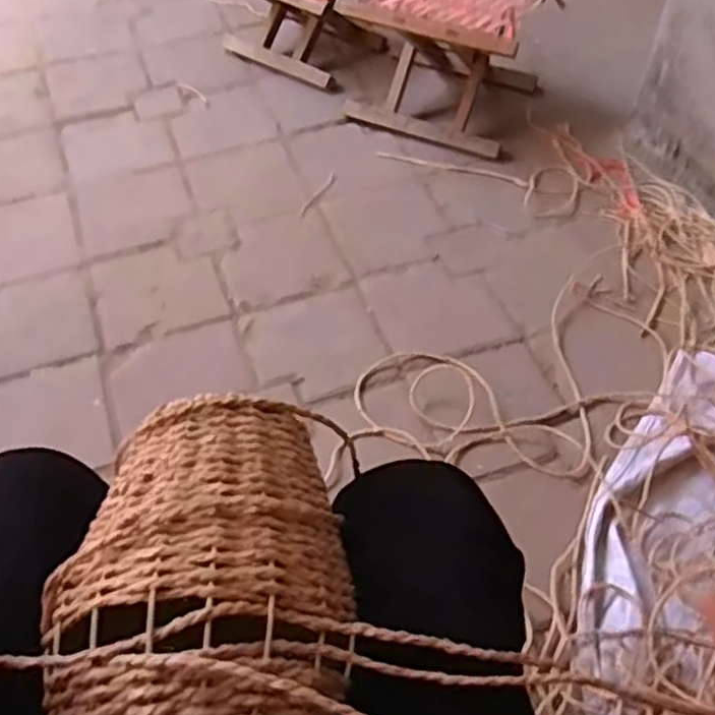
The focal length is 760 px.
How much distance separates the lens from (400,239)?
132.0 centimetres

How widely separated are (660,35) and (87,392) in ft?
3.720

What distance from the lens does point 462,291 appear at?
1260mm

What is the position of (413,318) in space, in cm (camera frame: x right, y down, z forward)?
(9.0, -6.2, 122.2)

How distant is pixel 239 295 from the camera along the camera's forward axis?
123.3 centimetres

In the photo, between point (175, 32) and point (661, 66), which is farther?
point (175, 32)

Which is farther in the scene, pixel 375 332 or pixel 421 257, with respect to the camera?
pixel 421 257

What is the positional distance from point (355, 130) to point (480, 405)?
0.704 meters

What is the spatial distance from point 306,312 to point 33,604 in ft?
2.687

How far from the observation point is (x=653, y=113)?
1.431m

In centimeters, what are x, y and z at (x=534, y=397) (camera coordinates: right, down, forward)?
(26.1, 5.8, 111.6)

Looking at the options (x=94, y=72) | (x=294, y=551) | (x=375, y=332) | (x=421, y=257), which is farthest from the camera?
(x=94, y=72)

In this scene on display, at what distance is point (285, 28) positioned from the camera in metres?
1.670

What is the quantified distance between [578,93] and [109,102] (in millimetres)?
981

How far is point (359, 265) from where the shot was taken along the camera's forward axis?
127.3 cm

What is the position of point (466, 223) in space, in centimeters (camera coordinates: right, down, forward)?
(19.4, -23.9, 135.3)

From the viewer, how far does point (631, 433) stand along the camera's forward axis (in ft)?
3.581

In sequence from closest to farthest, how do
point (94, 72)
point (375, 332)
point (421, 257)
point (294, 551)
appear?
point (294, 551)
point (375, 332)
point (421, 257)
point (94, 72)

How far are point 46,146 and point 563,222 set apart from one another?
100.2 cm

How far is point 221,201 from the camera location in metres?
1.400

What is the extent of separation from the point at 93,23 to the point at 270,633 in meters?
1.751

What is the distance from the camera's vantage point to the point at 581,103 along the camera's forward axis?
5.176 feet

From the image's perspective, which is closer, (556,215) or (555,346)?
(555,346)
